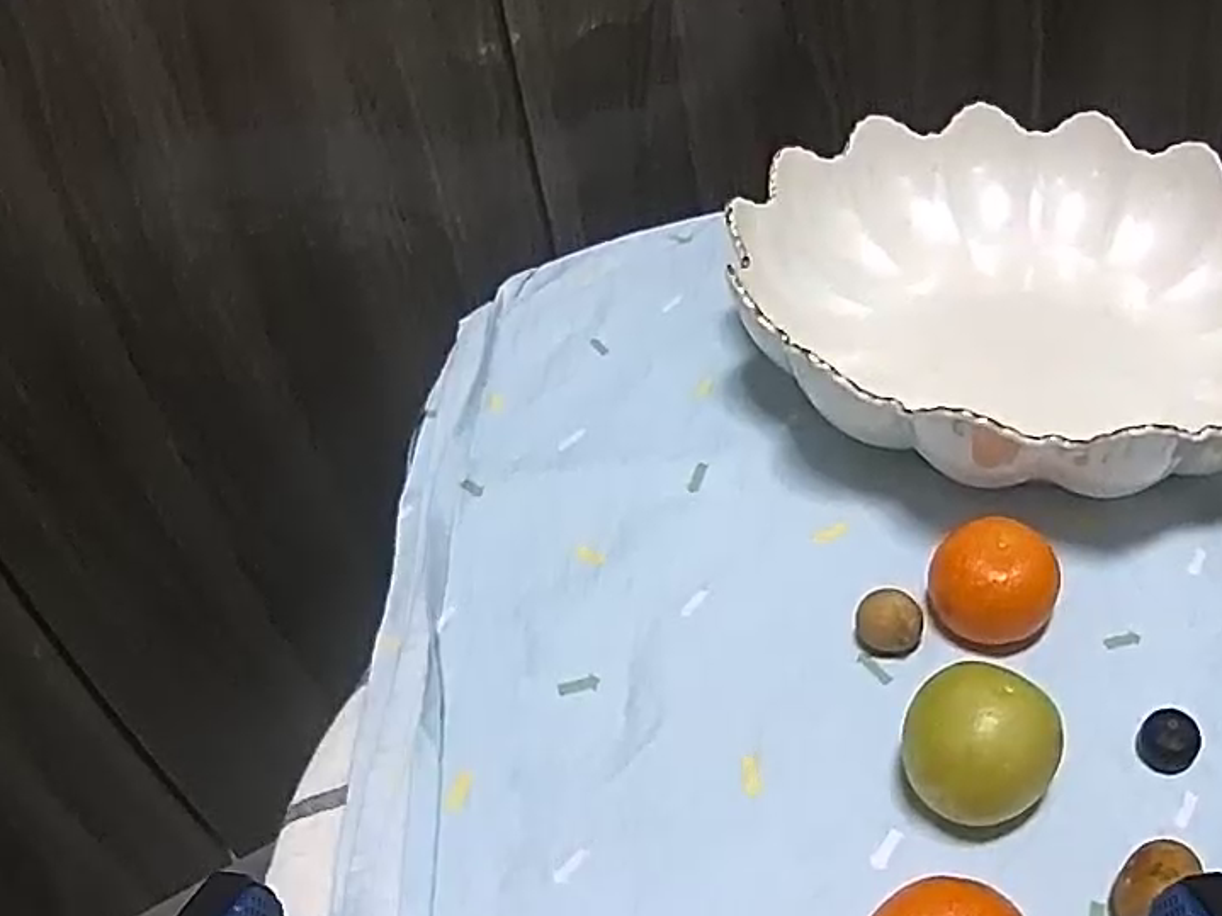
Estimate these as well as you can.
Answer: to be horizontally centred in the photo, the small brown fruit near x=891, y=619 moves left.
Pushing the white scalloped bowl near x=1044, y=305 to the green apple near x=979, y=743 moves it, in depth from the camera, closer
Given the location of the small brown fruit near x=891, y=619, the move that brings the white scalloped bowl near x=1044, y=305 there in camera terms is 10 cm left, 15 cm down and 14 cm back.
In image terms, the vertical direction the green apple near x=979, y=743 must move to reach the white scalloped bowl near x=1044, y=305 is up.
